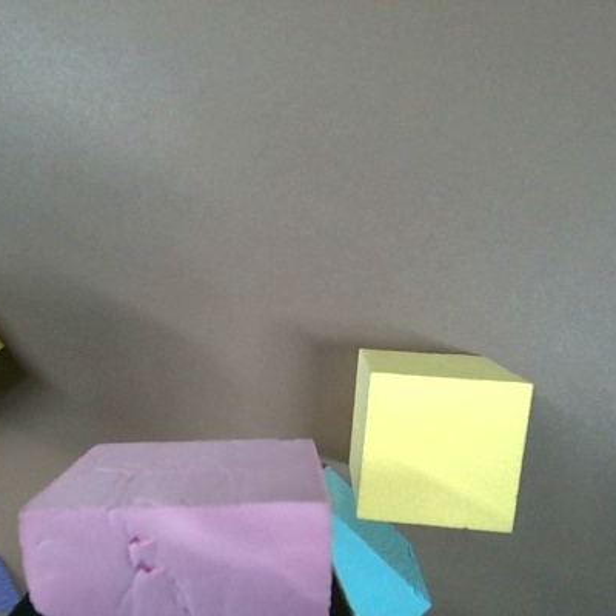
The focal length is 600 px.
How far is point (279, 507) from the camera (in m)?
0.112
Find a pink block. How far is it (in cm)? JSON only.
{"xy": [180, 565], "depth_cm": 11.5}
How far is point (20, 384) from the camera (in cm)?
31.8
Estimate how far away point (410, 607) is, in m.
0.247
